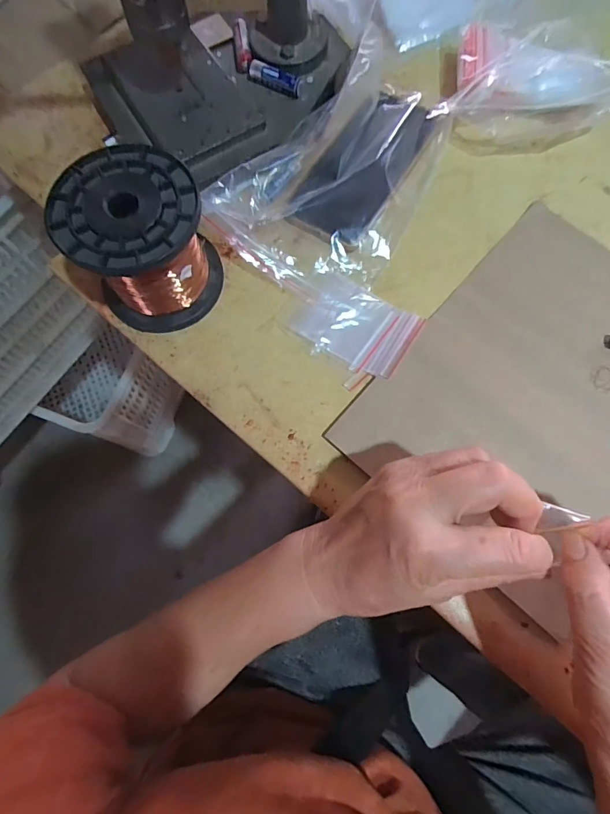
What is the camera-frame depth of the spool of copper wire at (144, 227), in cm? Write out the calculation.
Edge pixels: (141, 143), (141, 332)
True size across the line of sight: about 13.9 cm
Size in the image = 332 - 143 = 189 px
Focal length: about 430 px
Distance from the camera = focal length * true size / size in the image = 430 * 13.9 / 189 = 31.6 cm
